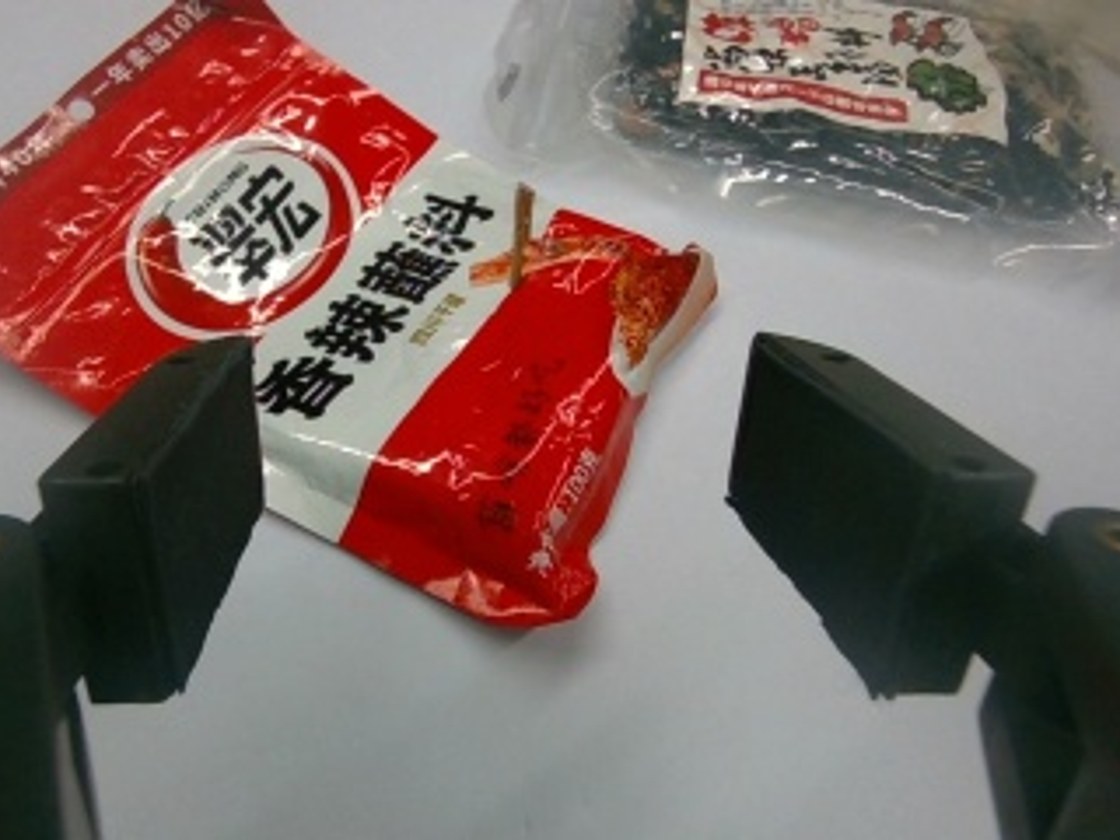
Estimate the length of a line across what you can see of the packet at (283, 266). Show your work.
True size ~ 20.8 cm
Edges: (33, 126), (624, 459)
Size in pixels = sqrt((624 - 33)**2 + (459 - 126)**2) = 678 px
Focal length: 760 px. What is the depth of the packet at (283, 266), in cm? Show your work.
Distance from the camera = focal length * true size / size in pixels = 760 * 20.8 / 678 = 23.3 cm
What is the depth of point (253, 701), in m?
0.174
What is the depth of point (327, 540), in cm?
19.8
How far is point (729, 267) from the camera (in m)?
0.266
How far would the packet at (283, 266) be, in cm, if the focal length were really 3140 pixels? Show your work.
Distance from the camera = focal length * true size / size in pixels = 3140 * 20.8 / 678 = 96.3 cm
